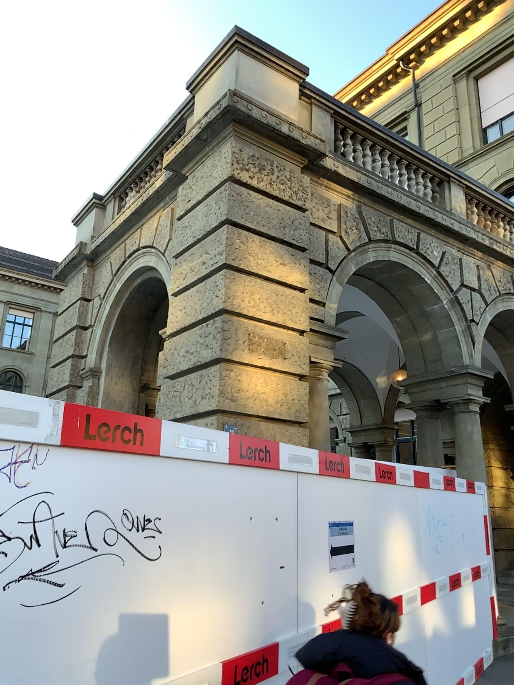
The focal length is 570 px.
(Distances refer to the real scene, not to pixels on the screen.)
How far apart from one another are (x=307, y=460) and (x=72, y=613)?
184cm

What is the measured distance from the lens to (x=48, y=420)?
6.18 ft

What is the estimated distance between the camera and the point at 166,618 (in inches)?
88.7

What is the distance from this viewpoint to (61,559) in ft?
6.18

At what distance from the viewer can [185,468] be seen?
2.49 metres

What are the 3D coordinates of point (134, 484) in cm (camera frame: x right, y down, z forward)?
(-47, 58, 222)

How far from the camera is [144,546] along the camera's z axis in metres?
2.20

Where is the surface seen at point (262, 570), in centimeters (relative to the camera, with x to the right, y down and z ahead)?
(3, 121, 293)

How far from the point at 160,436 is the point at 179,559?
0.52 meters

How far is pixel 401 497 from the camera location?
4.81 metres

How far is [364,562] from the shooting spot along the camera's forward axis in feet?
13.6

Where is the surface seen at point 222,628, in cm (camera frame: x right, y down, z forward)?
(-15, 132, 257)

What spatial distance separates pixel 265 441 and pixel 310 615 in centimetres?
107

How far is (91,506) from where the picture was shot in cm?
203

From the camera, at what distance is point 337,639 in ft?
6.13
